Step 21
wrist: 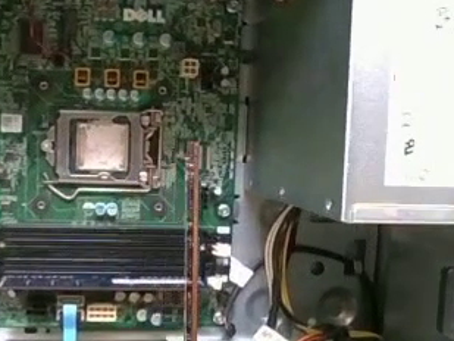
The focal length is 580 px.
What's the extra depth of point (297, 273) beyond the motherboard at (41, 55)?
5.9 cm.
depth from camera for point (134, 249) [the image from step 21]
36.8 cm.
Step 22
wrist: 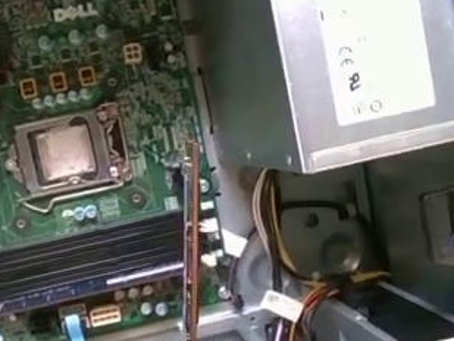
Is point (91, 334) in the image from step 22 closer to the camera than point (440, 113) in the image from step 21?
No.
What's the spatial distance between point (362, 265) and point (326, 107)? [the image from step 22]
20.6 cm.
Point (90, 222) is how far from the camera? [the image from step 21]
36.7 cm.
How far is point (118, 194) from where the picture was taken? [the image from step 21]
37.0 cm.
